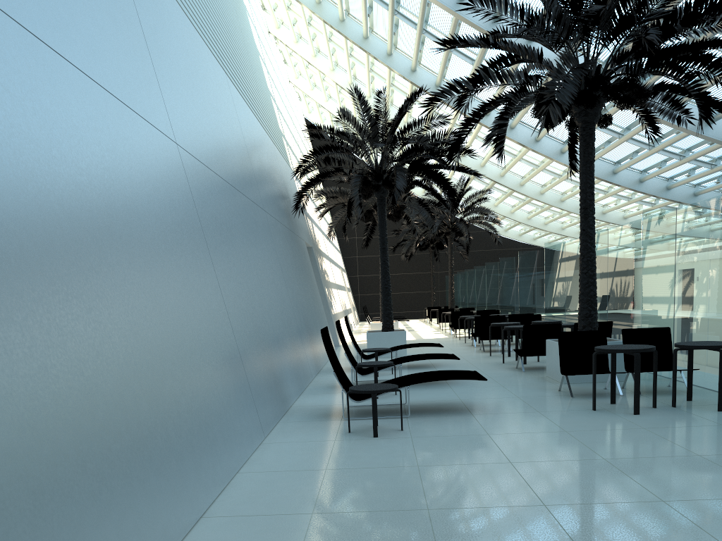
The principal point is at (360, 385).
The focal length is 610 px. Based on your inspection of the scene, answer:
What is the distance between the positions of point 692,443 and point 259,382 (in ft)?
15.2

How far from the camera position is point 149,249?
15.8 feet

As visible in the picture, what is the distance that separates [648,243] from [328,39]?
18.6 m

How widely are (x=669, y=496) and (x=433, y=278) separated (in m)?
33.4

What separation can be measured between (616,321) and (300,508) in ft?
31.1

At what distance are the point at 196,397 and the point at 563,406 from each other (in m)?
4.97

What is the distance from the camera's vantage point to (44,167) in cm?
348

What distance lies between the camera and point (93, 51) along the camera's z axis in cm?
474

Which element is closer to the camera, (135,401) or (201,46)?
(135,401)

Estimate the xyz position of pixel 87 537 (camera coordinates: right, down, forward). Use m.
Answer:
(-1.31, 0.73, 2.93)

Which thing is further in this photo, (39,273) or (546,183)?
(546,183)

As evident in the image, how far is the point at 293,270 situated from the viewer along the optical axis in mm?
13339

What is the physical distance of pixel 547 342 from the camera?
34.9 feet

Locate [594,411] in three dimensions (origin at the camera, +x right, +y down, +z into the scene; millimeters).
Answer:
(2872, 323, 7552)

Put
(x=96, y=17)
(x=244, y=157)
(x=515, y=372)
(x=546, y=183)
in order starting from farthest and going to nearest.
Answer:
1. (x=546, y=183)
2. (x=515, y=372)
3. (x=244, y=157)
4. (x=96, y=17)

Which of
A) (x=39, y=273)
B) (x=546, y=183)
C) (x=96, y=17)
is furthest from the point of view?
(x=546, y=183)

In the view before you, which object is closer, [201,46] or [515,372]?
[201,46]

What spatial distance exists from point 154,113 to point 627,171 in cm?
1916

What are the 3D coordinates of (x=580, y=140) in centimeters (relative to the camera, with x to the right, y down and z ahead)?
(353, -392, 987)

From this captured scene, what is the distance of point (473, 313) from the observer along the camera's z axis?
24111mm

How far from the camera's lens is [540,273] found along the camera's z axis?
17438 mm

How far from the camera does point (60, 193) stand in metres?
3.59

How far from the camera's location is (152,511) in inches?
145
